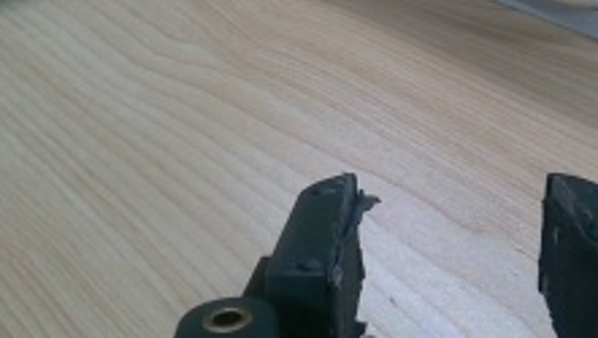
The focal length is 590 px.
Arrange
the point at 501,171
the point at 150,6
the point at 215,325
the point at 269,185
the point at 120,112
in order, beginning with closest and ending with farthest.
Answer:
the point at 215,325 → the point at 501,171 → the point at 269,185 → the point at 120,112 → the point at 150,6

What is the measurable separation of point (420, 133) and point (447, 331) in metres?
0.072

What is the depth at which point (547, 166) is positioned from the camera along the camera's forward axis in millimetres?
181

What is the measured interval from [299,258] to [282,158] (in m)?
0.139

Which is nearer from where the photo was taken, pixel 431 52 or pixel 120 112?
pixel 431 52

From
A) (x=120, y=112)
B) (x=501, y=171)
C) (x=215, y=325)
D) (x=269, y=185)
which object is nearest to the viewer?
(x=215, y=325)

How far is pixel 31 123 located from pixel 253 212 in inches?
4.54

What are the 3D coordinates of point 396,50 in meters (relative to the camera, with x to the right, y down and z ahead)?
(0.039, -0.047, 0.230)

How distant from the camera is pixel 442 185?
188 millimetres

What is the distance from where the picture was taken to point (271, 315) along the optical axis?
7.1 centimetres

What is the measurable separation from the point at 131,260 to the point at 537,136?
14.2cm

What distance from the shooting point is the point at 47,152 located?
0.822 feet

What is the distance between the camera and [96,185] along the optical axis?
0.233 m

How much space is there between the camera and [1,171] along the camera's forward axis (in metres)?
0.251

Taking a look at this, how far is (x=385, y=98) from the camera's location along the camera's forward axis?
8.54 inches

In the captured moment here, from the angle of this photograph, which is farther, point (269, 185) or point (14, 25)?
point (14, 25)

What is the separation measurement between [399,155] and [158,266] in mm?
88

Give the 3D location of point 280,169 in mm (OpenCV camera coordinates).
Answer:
(-6, 0, 212)

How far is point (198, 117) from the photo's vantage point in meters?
0.238

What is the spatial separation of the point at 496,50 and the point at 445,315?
10.7 centimetres

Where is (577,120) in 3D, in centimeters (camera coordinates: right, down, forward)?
(9.4, -1.7, 18.7)

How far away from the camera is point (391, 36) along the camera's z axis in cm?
23.6
